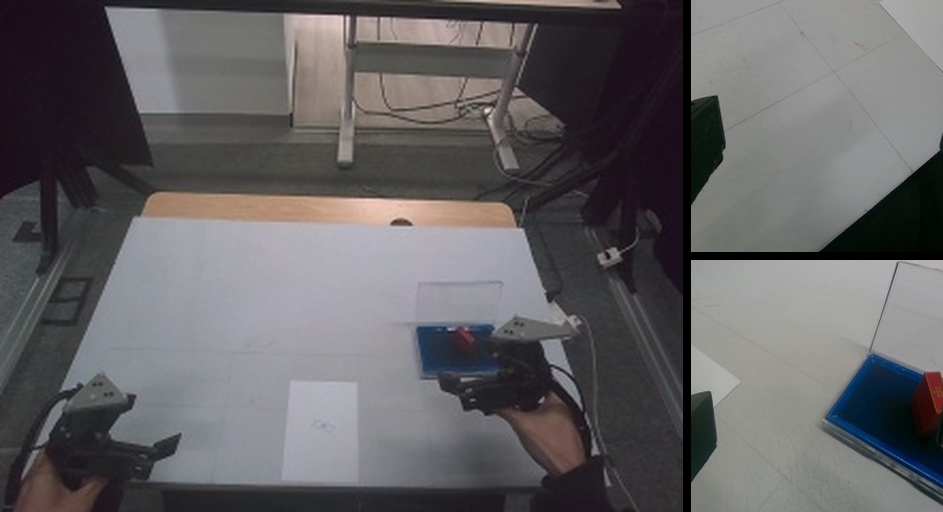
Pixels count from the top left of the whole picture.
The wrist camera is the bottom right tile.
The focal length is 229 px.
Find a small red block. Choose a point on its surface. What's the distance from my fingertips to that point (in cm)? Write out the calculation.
Where the fingertips would meet: pixel (823, 399), depth: about 11.2 cm
Small red block: pixel (929, 403), depth: about 15.7 cm
Ahead = object depth - fingertip depth = 15.7 - 11.2 = 4.5 cm
Right of the fingertips: about 7.7 cm
Down from the fingertips: about 0.6 cm
Straight-line distance = sqrt(ahead^2 + right^2 + down^2) = sqrt(4.5^2 + 7.7^2 + 0.6^2) = 8.9 cm
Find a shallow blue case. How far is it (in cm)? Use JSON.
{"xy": [876, 412], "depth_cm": 19.2}
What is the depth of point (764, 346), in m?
0.274
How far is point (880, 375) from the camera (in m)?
0.213
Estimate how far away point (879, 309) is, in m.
0.282
